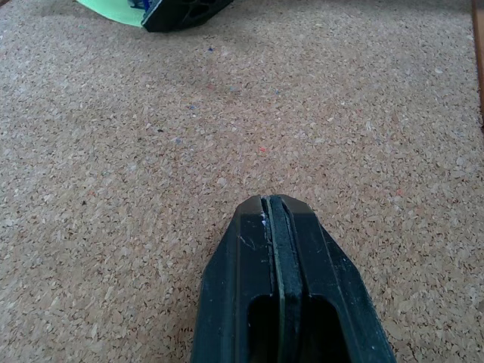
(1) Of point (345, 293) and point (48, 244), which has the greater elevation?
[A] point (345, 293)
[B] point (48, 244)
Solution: A
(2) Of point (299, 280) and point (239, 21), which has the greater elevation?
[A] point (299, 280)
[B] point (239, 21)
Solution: A
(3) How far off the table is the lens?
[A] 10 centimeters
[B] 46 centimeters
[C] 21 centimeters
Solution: A
